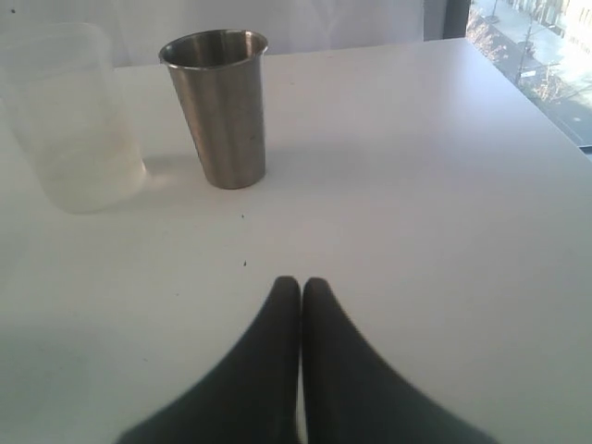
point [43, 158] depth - 15.1 inches
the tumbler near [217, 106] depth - 14.5 inches
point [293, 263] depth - 13.5 inches
